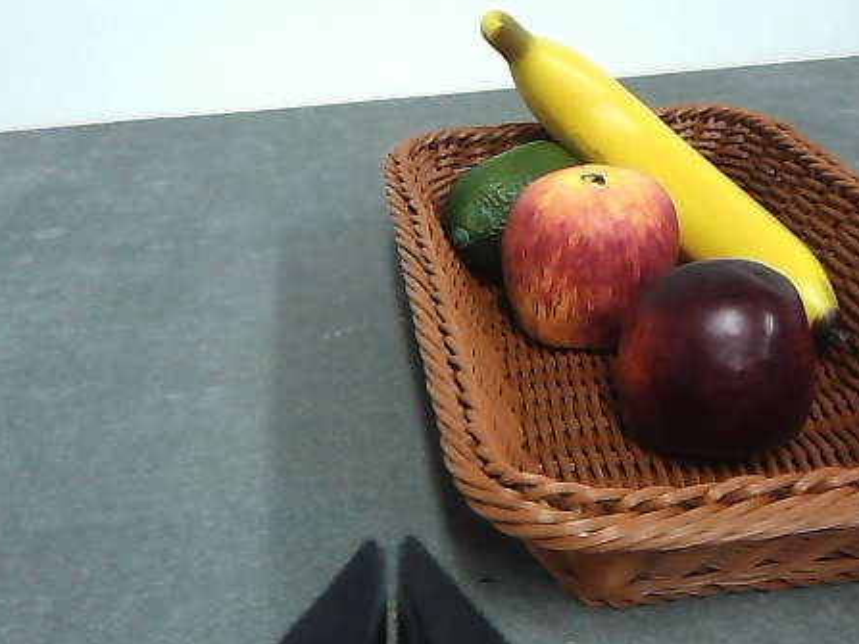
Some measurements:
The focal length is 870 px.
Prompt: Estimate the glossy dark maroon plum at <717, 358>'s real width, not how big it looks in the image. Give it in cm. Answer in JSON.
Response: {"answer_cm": 6.1}

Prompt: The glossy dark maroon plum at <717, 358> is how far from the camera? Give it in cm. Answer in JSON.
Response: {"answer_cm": 26.2}

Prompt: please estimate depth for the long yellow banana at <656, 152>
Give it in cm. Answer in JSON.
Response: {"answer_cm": 38.3}

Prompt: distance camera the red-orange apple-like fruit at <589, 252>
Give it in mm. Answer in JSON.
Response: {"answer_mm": 323}

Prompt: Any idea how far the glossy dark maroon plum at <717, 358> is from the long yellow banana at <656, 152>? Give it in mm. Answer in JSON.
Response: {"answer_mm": 152}

